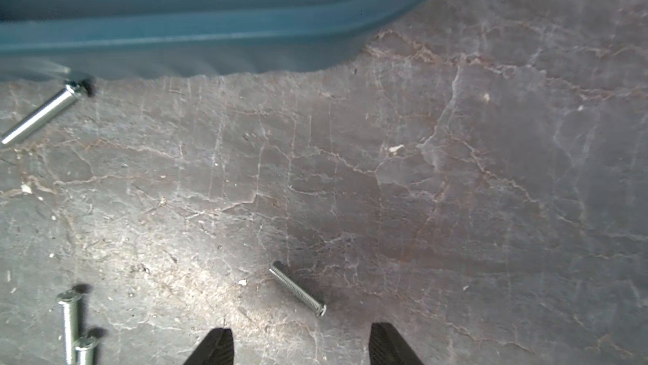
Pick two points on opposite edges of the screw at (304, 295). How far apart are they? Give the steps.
Real span ≈ 3.5 cm
Edge pixels: (272, 264), (323, 313)
Apparent span = √((323 - 272)² + (313 - 264)²) = 71 px
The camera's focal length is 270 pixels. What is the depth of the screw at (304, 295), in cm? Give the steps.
Depth = focal length × real span / apparent span = 270 × 3.5 / 71 = 13.3 cm
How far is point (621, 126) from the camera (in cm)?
13.3
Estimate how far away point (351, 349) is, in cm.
13.9
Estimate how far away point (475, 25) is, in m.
0.13
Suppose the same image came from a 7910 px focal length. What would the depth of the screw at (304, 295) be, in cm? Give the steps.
Depth = focal length × real span / apparent span = 7910 × 3.5 / 71 = 389.9 cm
